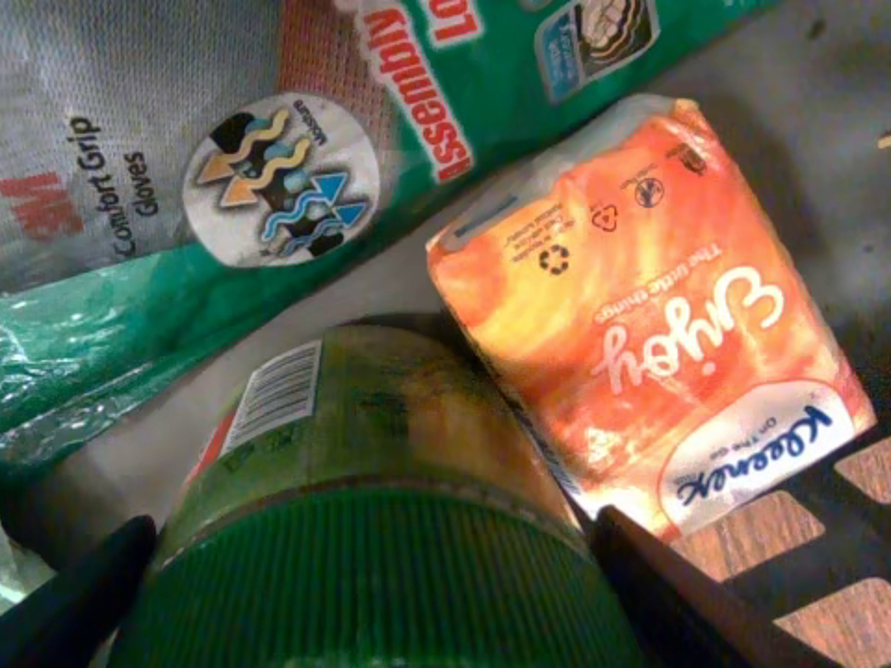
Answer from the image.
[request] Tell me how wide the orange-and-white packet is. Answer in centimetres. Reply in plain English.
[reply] The width of the orange-and-white packet is 5.0 cm.
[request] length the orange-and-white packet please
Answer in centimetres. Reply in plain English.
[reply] The longest visible dimension of the orange-and-white packet is 7.2 cm.
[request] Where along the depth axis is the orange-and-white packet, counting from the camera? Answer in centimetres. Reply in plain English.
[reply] From the viewpoint of this photo, the orange-and-white packet is 10.0 cm away.
